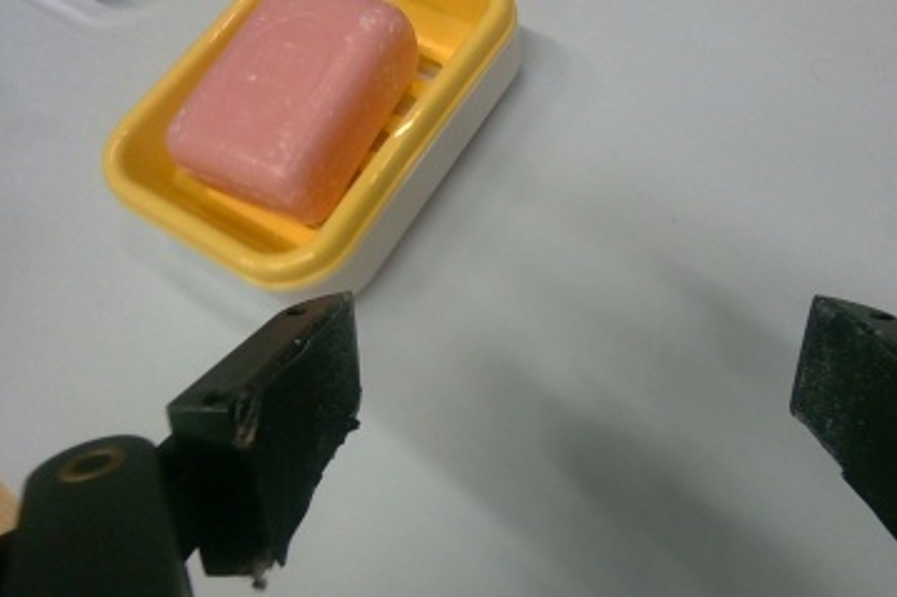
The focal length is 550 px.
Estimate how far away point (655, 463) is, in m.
0.158
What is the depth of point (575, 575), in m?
0.149
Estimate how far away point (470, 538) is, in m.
0.155
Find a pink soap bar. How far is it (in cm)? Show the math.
Pixel: (286, 113)
Opposite edges: (225, 51), (374, 139)
Size in the image = √((374 - 225)² + (139 - 51)²) = 173 px
Physical size ≈ 5.5 cm
Depth = focal length × physical size / size in the image = 550 × 5.5 / 173 = 17.5 cm
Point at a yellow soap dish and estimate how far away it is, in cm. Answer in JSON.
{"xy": [248, 246], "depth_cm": 16.0}
